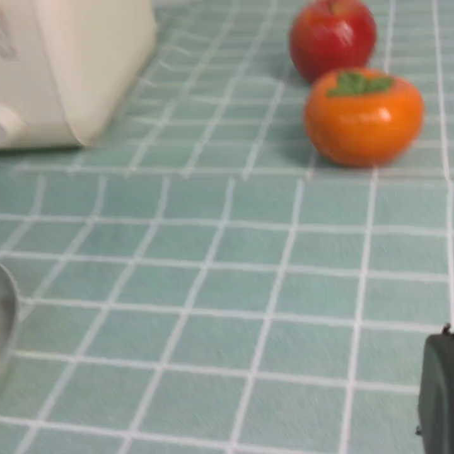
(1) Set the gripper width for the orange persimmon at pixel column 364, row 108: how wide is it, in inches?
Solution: About 3.2 in.
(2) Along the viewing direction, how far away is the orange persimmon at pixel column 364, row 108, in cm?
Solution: 38.3 cm, roughly.
